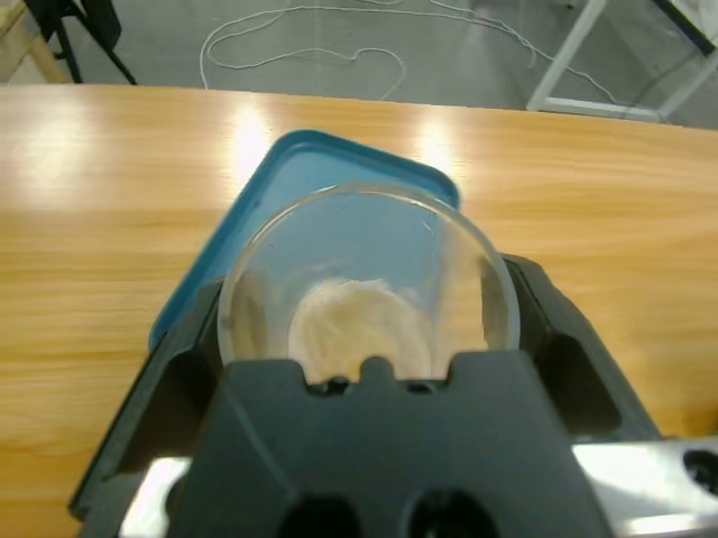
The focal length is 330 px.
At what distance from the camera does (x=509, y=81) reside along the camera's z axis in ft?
5.583

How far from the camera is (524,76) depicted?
68.28 inches

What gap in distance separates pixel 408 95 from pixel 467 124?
4.603ft

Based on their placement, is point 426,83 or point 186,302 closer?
point 186,302

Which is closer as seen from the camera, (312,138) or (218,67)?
(312,138)

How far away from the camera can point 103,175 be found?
0.875 ft

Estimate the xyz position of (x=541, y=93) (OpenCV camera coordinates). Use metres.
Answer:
(0.792, -0.894, 1.500)

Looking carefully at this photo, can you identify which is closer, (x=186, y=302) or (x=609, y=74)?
(x=186, y=302)

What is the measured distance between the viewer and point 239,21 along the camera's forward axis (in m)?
1.673

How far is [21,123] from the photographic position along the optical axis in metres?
0.280

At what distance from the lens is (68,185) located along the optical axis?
0.258 meters

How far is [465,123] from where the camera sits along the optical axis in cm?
35.3

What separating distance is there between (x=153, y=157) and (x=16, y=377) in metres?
0.189

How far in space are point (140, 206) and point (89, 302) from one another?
0.083 meters

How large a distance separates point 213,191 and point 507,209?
0.843 feet

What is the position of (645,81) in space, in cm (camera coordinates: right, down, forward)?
(162.6, -122.1, 188.6)

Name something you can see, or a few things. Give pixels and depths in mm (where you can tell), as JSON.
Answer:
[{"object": "glass", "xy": [369, 286]}, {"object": "tray", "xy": [327, 168], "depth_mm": 298}]

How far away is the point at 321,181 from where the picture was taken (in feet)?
0.956
